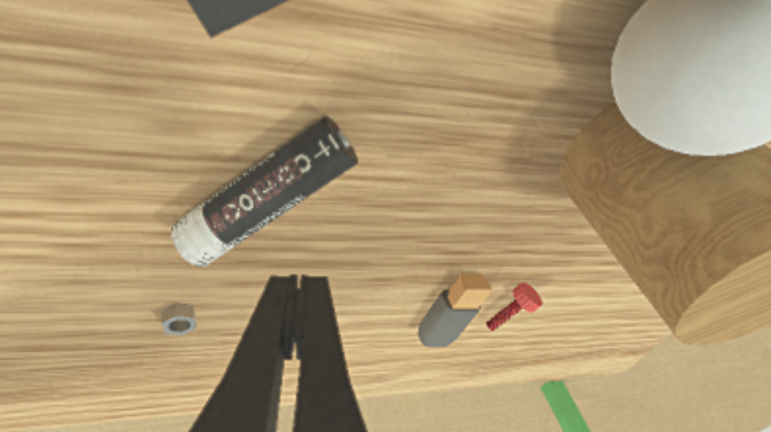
gripper-closest of the bulb and the nut: The nut
the plug left or right of hand: Right
the cylinder left/right from fingers: 119 mm to the right
remaining stroke from the fingertips to the plug: 65 mm
the bolt horizontal side vs hand: Right
